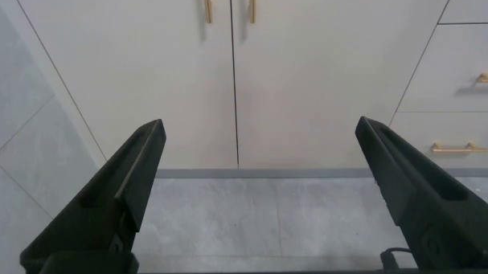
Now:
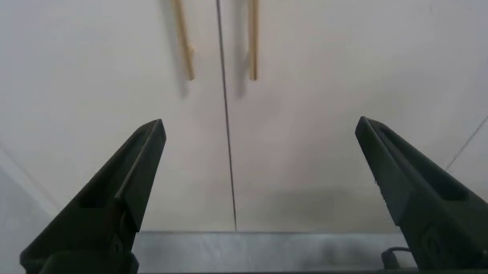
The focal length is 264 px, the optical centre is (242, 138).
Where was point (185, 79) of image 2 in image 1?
[205, 21]
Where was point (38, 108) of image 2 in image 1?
[105, 46]
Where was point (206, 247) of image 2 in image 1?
[213, 187]
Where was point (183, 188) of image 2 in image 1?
[199, 120]
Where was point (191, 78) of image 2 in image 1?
[210, 21]
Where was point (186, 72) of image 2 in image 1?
[207, 16]
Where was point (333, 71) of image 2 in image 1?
[304, 20]
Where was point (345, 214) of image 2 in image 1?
[324, 149]
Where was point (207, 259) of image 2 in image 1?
[214, 195]
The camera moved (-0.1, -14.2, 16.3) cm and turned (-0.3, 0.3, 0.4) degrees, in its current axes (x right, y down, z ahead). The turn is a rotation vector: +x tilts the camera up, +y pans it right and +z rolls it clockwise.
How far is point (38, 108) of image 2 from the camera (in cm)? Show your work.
Same point in image 1: (105, 46)
Lens distortion: small
Without the rotation = (105, 46) rotated by (0.3, -0.3, -0.4) degrees = (102, 45)
Shift in x = 102 - 38 = 64 px
Pixels from centre = 102 - 242 = -140 px
Depth = (focal length * move right - pixels from centre * move ahead) / shift = (264 * (-0.1) - (-140) * 16.3) / 64 = (-26.4 - (-2282)) / 64 = 2255.6 / 64 = 35.2 cm
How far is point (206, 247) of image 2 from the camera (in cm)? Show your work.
Same point in image 1: (213, 187)
Lens distortion: small
Without the rotation = (213, 187) rotated by (0.3, -0.3, -0.4) degrees = (212, 186)
Shift in y = 186 - 247 = -61 px
Pixels from centre = 186 - 138 = 48 px
Depth = (focal length * move down - pixels from centre * move ahead) / shift = (264 * (-14.2) - 48 * 16.3) / (-61) = (-3748.8 - 782.4) / (-61) = -4531.2 / (-61) = 74.3 cm
